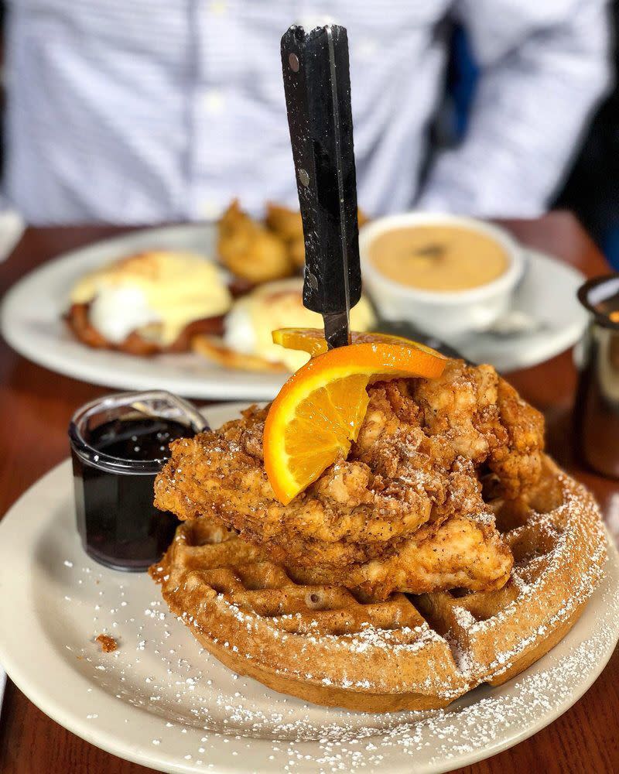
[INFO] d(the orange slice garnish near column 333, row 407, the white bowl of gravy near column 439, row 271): 375 mm
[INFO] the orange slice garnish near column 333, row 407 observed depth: 491 mm
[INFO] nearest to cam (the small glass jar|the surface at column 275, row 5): the small glass jar
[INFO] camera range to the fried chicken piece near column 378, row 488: 491 mm
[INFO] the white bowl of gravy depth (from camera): 851 mm
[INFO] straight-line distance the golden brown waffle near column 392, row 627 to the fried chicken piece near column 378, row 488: 55 mm
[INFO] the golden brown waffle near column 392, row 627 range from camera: 507 mm
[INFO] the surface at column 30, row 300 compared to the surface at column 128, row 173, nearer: the surface at column 30, row 300
